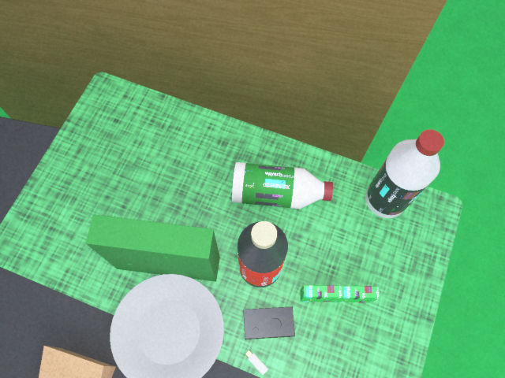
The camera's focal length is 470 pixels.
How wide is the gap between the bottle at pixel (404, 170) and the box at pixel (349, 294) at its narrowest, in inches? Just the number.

4.7

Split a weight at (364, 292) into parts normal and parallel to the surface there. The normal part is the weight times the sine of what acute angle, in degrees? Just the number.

89

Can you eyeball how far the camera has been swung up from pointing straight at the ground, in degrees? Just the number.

22

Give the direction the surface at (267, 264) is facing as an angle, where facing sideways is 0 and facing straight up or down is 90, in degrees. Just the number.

29

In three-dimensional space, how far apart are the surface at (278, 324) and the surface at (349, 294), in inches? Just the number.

4.4

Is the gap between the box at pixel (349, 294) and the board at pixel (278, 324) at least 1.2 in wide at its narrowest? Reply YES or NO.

NO

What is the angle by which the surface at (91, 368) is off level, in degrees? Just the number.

34

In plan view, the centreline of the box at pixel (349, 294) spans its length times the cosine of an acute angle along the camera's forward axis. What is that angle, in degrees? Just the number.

89

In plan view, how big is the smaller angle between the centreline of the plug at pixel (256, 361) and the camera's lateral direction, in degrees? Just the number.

46

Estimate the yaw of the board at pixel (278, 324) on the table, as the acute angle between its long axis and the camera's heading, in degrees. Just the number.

85

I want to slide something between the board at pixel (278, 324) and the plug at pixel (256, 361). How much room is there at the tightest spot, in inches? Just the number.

0.6

